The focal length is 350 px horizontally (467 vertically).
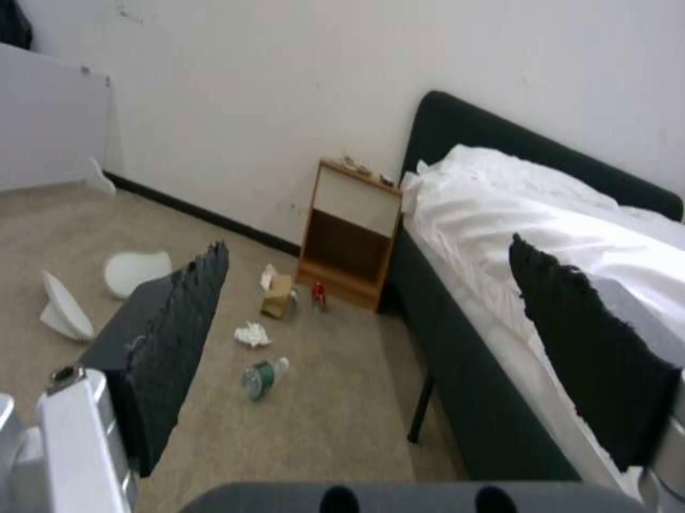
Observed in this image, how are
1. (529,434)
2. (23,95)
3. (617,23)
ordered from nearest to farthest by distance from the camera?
1. (529,434)
2. (23,95)
3. (617,23)

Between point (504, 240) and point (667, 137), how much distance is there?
5.772 ft

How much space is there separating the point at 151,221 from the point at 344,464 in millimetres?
1278

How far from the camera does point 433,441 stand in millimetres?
996

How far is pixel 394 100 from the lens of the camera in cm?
175.3

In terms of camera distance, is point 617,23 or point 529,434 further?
point 617,23

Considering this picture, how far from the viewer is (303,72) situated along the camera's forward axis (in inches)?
68.27

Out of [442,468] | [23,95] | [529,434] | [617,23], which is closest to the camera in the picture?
[529,434]

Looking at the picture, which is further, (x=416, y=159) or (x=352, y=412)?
(x=416, y=159)

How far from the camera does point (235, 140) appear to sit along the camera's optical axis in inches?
70.28

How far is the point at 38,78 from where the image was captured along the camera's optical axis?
52.34 inches

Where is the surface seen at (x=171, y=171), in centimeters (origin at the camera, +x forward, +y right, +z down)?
(179.2, -89.4, -33.4)

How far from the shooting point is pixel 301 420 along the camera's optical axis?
0.89 meters

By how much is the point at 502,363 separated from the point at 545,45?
153.8cm

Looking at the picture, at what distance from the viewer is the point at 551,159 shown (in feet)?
5.75

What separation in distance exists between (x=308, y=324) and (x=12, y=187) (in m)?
1.20

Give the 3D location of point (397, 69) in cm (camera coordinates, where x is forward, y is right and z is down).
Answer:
(171.9, 25.9, -69.8)

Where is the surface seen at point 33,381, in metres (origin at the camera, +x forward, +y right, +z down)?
(0.709, -0.638, 0.192)

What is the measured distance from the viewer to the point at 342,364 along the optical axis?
1.17m

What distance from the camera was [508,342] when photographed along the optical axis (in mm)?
636

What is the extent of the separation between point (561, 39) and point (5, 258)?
228.2 centimetres

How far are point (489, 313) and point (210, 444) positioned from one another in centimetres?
61.8
